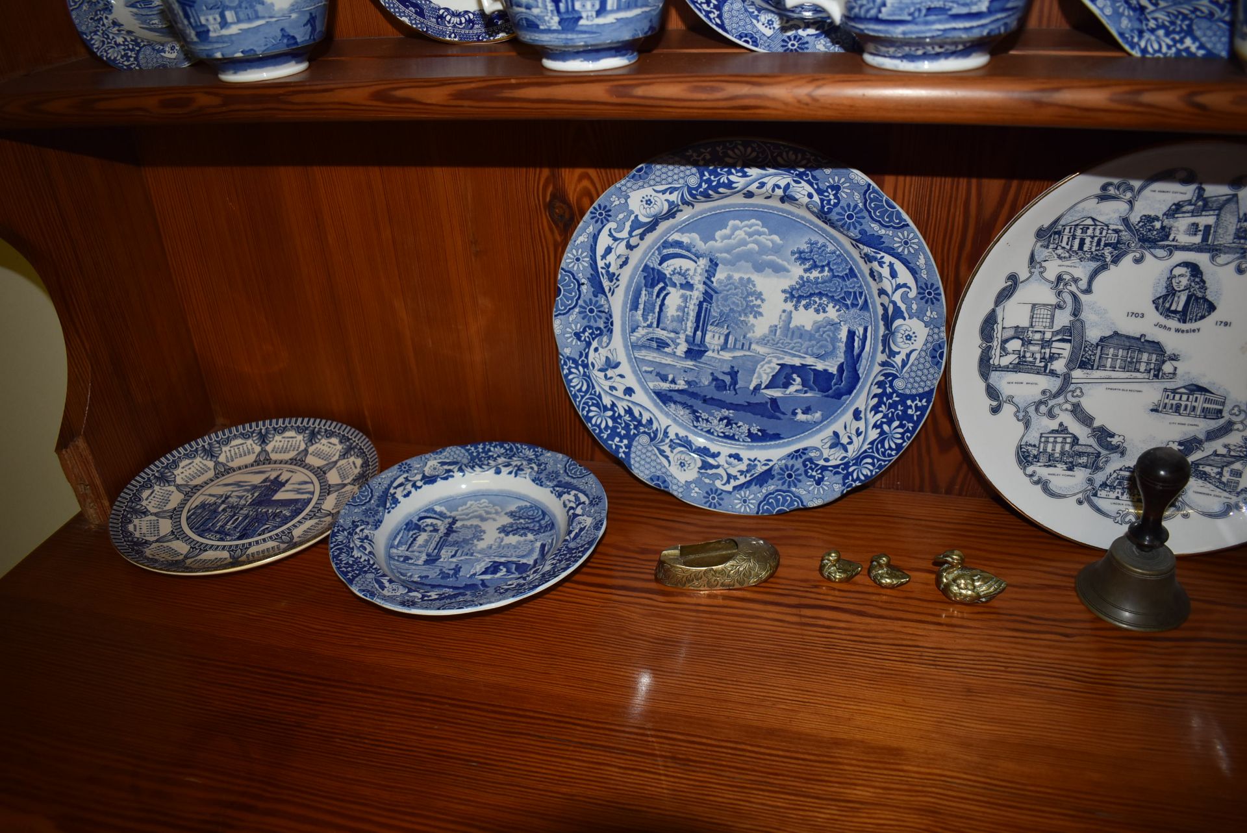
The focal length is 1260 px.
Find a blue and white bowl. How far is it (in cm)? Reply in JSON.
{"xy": [469, 528], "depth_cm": 81.6}
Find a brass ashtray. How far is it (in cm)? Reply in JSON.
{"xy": [717, 564], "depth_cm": 76.1}
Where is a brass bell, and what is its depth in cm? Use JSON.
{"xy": [1142, 555], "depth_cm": 71.5}
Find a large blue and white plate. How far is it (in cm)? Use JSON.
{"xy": [748, 327], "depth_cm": 78.6}
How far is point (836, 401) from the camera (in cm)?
78.7
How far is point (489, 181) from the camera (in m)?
0.792
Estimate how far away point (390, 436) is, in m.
0.922
